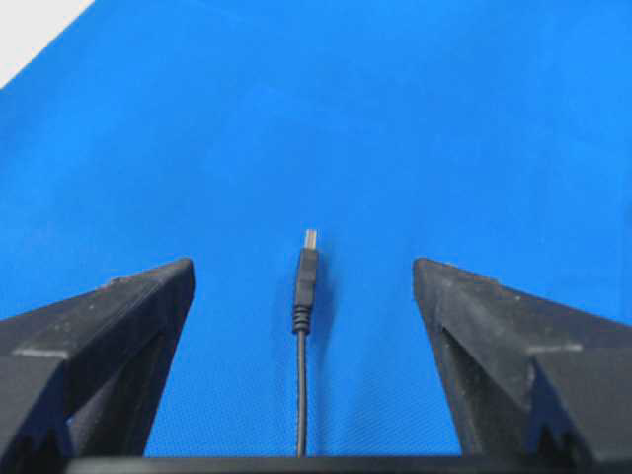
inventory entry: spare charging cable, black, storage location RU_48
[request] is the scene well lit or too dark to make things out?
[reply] it's well lit, and things are easy to make out.
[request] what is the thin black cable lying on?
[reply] it's lying on a bright blue surface.
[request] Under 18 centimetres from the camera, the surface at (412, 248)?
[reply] no
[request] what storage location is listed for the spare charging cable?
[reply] the spare charging cable is listed at RU_48.
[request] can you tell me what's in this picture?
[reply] a thin black cable with a metal-tipped plug lies on a bright blue surface, with two dark gripper fingers at the bottom left and right and a pale patch in the top left corner.
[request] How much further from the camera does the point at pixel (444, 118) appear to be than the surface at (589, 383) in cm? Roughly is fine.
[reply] 25 centimetres
